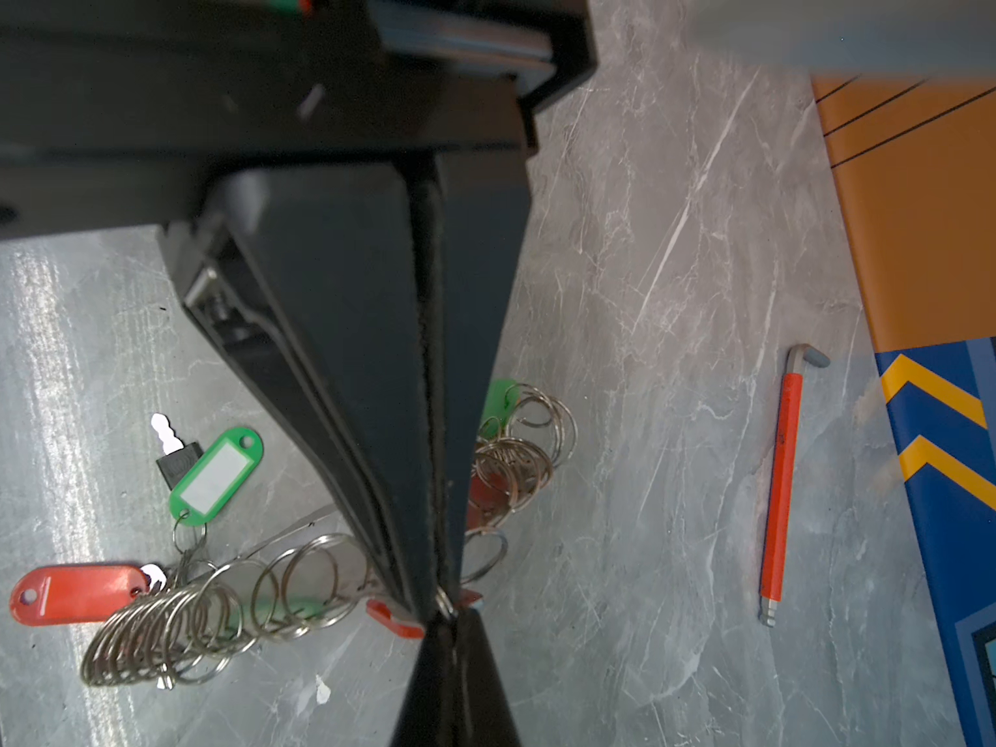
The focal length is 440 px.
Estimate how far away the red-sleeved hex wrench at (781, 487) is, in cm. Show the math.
Real size ≈ 21.6 cm
Opposite edges: (759, 600), (810, 345)
Size in the image = sqrt((810 - 759)^2 + (600 - 345)^2) = 260 px
Depth = focal length * real size / size in the image = 440 * 21.6 / 260 = 36.6 cm
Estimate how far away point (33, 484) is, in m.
0.191
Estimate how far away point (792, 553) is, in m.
0.374
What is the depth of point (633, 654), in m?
0.300
